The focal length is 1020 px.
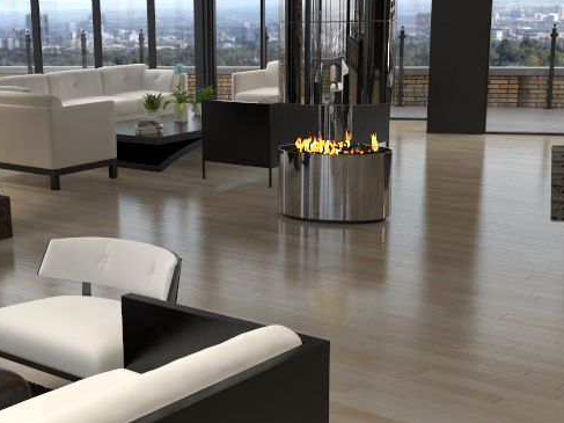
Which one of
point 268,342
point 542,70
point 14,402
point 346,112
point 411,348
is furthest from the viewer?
point 542,70

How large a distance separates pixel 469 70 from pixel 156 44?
13.4ft

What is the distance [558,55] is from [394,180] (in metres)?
3.64

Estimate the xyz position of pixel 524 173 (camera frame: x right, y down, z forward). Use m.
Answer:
(2.25, -0.35, 9.91)

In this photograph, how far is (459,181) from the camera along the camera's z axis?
9.52 metres

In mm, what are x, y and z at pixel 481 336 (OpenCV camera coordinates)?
(1005, 639, 5298)

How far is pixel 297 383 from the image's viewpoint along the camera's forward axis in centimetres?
285

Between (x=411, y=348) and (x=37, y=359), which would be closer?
(x=37, y=359)

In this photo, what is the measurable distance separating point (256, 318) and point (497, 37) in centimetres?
767

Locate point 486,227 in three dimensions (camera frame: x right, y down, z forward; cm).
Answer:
(149, 13, 770)

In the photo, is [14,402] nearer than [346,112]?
Yes

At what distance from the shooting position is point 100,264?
4508 millimetres

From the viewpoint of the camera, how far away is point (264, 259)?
6.82 metres

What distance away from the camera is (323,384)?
2970mm

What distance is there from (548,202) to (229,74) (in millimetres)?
6779

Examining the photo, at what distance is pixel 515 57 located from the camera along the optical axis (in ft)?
40.4

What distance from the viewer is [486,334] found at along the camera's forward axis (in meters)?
5.34

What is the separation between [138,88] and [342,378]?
8772 mm

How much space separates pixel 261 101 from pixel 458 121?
395 centimetres

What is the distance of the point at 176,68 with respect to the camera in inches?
439

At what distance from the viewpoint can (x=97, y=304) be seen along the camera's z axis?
4.31 m

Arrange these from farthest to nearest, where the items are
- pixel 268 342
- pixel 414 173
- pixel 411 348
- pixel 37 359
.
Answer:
pixel 414 173, pixel 411 348, pixel 37 359, pixel 268 342

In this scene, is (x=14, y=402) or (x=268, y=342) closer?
(x=268, y=342)
